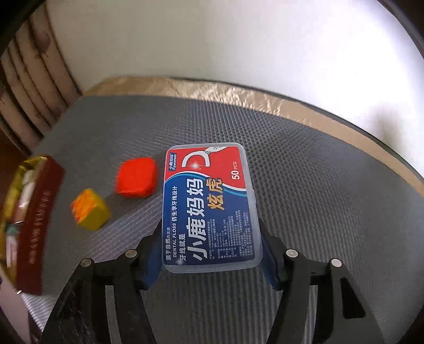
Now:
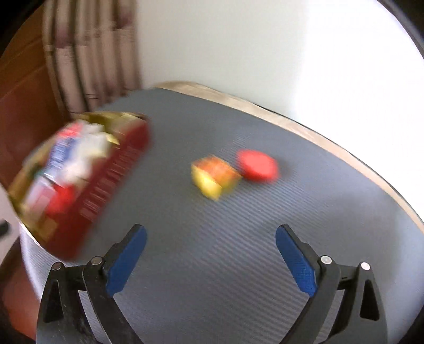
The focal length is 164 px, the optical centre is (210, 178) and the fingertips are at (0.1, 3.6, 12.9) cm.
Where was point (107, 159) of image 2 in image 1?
[32, 209]
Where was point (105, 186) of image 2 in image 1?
[36, 234]
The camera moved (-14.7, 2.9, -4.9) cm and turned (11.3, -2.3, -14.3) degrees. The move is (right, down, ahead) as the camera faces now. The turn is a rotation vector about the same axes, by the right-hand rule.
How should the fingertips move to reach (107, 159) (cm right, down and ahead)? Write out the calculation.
Match in image 1: (32, 209)
Lens distortion: too large to triangulate
Depth ≈ 18.2 cm
Right of the camera ≈ -13.5 cm
Down from the camera ≈ -2.4 cm
Offset = (right, down, depth) - fingertips = (-13.5, -2.4, 18.2) - (0.1, 3.6, 12.9) = (-13.6, -6.0, 5.3) cm
Between the fingers? no
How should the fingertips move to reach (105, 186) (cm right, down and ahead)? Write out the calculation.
Match in image 1: (36, 234)
Lens distortion: too large to triangulate
Depth ≈ 18.2 cm
Right of the camera ≈ -13.7 cm
Down from the camera ≈ 1.1 cm
Offset = (right, down, depth) - fingertips = (-13.7, 1.1, 18.2) - (0.1, 3.6, 12.9) = (-13.8, -2.5, 5.3) cm
Between the fingers? no
